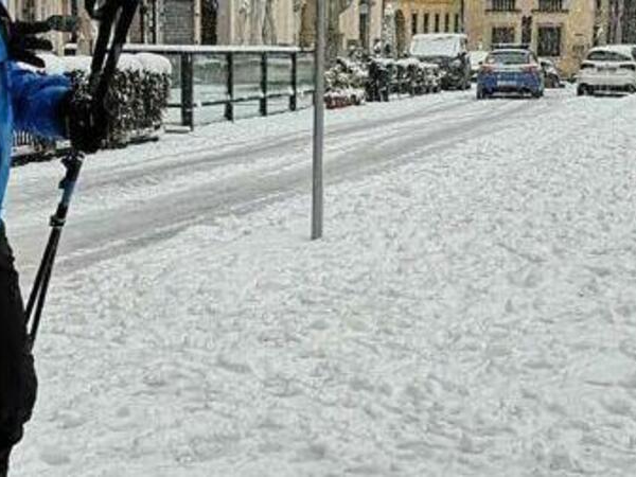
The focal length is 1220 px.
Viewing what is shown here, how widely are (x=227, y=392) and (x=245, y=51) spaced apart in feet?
61.4

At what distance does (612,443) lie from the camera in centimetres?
410

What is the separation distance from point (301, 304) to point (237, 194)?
5662 mm

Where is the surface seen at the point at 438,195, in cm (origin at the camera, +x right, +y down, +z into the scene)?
(105, -38, 1073)

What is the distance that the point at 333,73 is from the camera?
30137 mm

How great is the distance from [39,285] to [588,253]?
5.06 m

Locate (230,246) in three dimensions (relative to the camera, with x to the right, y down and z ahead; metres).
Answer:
(-0.60, 0.05, 8.41)

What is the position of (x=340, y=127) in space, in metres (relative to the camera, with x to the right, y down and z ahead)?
(0.40, -1.95, 21.51)

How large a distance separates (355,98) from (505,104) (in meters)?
3.90

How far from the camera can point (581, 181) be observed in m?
11.4

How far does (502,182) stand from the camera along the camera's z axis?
1154 cm

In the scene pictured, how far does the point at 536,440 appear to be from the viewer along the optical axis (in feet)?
13.5

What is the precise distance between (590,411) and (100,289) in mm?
3316

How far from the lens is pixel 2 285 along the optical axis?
278 cm

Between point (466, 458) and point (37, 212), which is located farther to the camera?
point (37, 212)

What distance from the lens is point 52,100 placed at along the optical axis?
2.88 meters

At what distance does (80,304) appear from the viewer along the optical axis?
6497 millimetres

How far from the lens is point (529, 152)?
15.1 meters

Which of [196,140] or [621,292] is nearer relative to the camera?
[621,292]

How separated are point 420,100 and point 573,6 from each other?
1714 inches

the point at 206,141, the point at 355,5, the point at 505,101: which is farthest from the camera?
the point at 355,5

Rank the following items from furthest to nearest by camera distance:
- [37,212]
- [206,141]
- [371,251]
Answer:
[206,141] > [37,212] > [371,251]

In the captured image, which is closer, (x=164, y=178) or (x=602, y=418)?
(x=602, y=418)
